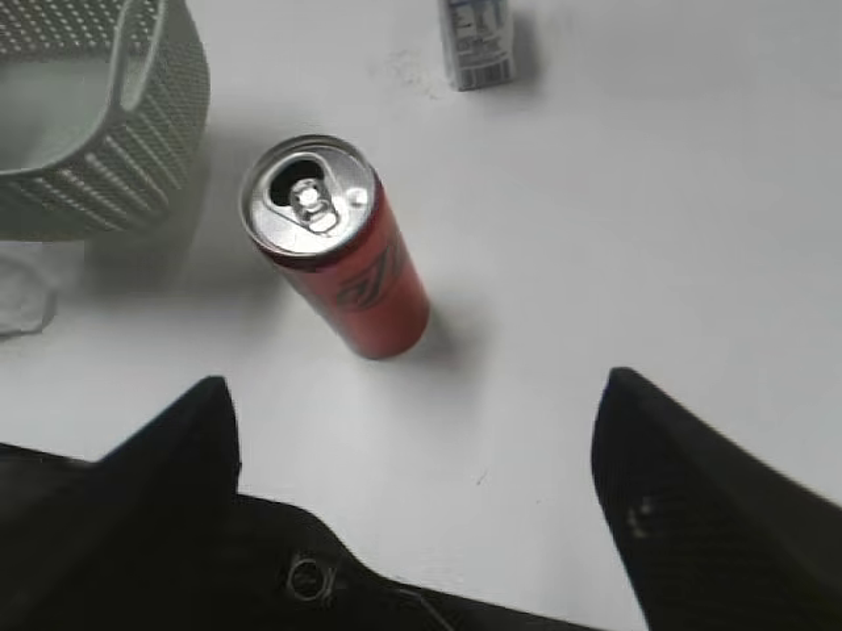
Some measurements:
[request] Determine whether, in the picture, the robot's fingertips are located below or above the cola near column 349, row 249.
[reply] Below
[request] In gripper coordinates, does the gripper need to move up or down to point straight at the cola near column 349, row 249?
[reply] Down
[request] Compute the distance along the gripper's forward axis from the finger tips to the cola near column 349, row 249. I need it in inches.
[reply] ~5.9 inches
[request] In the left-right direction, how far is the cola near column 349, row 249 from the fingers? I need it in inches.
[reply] Left: 1.0 inches
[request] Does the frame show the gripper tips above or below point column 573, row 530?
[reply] Above
